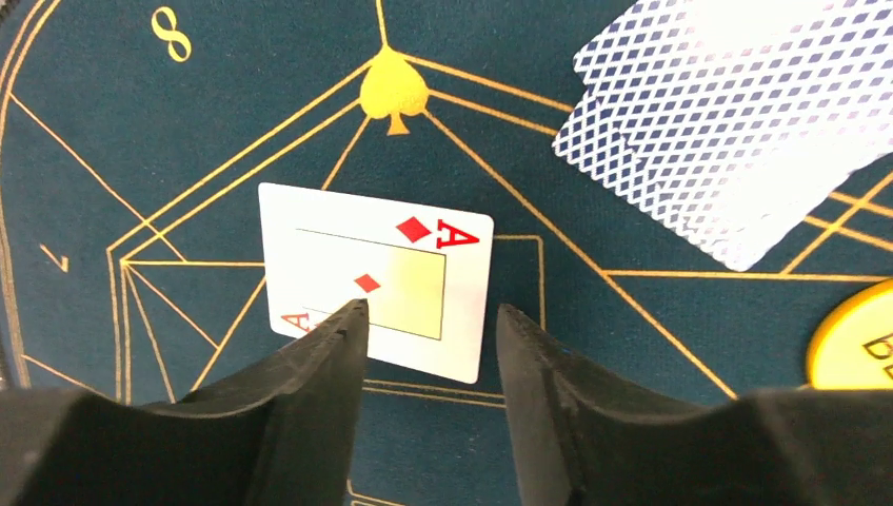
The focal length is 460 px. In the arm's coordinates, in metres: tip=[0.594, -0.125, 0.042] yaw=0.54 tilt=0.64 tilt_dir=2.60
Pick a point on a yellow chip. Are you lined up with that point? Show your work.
Yellow chip: at (855, 337)
Where the gripper would land if it went straight down: (439, 301)
Error right in the image ≈ 0.113 m
Error up in the image ≈ 0.009 m, after correcting for the viewing angle (in raw pixels, the point is below the landing spot)
Image right, in the arm's axes = (cos(yaw), sin(yaw)) = (cos(0.54), sin(0.54)) = (0.858, 0.514)
Image up, in the arm's axes = (-sin(yaw), cos(yaw)) = (-0.514, 0.858)
Move = error right × image right + error up × image up = 0.113 × (0.858, 0.514) + 0.009 × (-0.514, 0.858) = (0.092, 0.066) m
New position = tip + move = (0.594, -0.125) + (0.092, 0.066) = (0.686, -0.059) m
Distance to move = √(0.092² + 0.066²) = 0.113 m
Lined up (within 0.02 m)? 0.113 ≥ 0.02, so no
